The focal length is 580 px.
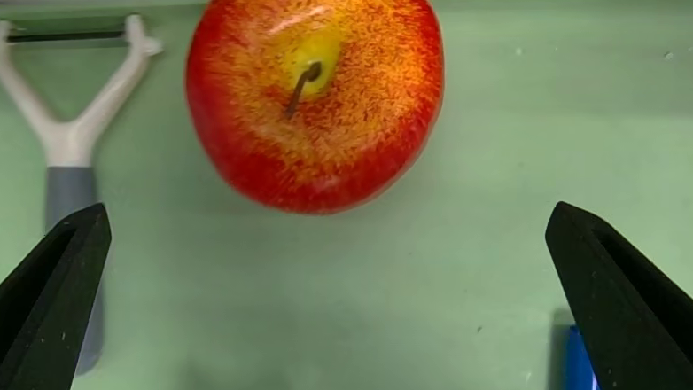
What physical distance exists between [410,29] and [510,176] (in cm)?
9.5

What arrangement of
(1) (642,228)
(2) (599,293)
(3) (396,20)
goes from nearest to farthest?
1. (2) (599,293)
2. (3) (396,20)
3. (1) (642,228)

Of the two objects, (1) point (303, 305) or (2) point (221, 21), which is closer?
(2) point (221, 21)

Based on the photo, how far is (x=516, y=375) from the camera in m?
0.229

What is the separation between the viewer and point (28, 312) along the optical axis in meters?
0.089

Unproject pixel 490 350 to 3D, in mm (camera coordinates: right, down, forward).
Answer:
(56, 61, 230)

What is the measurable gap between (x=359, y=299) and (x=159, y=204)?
0.304 feet

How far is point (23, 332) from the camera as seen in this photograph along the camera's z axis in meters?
0.081

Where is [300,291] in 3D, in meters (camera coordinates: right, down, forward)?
(-0.019, 0.040, 0.235)

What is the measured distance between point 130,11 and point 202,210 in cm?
8.6

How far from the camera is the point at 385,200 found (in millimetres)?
235

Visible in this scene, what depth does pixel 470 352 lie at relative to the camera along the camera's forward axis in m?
0.230

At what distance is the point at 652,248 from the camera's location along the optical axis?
0.229 metres

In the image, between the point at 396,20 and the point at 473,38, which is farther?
the point at 473,38

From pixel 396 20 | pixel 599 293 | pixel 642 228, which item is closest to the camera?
pixel 599 293

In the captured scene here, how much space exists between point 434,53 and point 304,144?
0.042 metres

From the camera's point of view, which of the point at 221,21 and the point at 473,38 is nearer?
the point at 221,21

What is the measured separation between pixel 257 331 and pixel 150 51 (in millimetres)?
123

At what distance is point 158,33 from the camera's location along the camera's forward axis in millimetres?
238

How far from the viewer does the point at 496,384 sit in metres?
0.229

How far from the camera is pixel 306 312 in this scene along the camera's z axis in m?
0.234

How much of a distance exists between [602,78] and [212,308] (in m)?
0.176

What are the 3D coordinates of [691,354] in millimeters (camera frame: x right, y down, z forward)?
(53, 25, 93)
